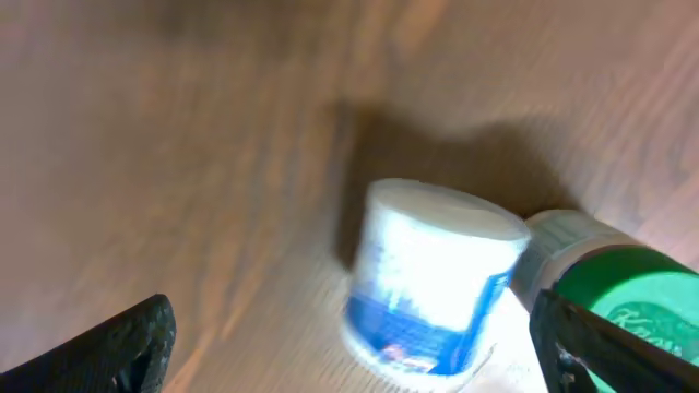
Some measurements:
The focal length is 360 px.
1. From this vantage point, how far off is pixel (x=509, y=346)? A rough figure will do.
25 centimeters.
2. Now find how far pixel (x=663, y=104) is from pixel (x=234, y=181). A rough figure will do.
26 centimeters.
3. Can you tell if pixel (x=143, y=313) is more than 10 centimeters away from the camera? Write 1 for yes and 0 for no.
0
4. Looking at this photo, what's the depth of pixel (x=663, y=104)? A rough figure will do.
20 centimeters.
